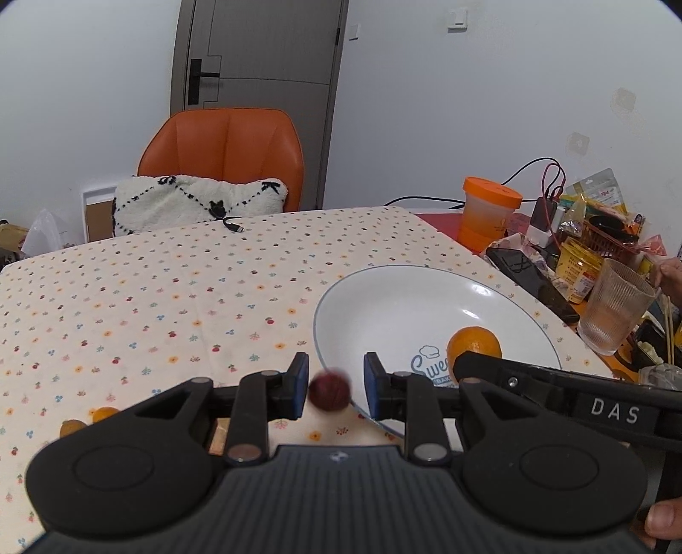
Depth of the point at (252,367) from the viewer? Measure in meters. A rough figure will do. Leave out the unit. 0.23
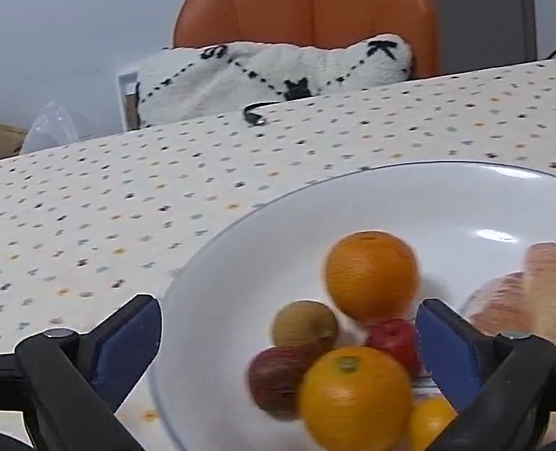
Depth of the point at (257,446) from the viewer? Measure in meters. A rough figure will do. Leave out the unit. 0.19
